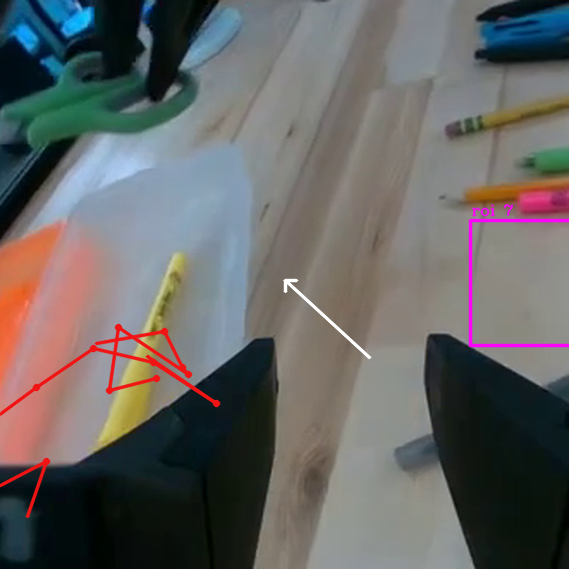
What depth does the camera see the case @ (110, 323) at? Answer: Depth: 34.0 centimetres.
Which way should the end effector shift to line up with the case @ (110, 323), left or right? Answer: That's left.
